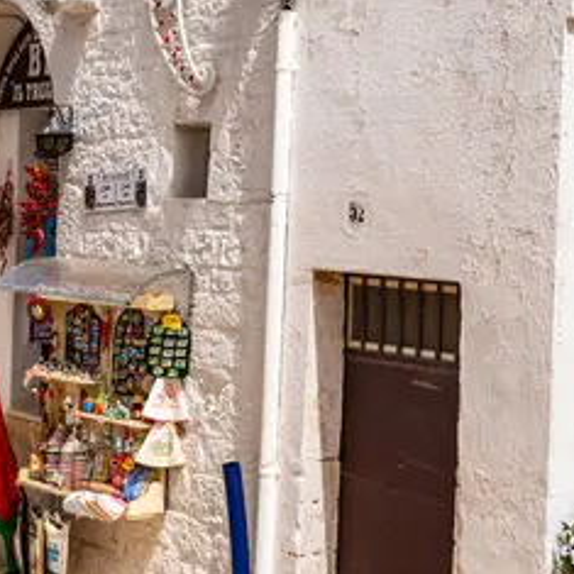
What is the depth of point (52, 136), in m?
9.90
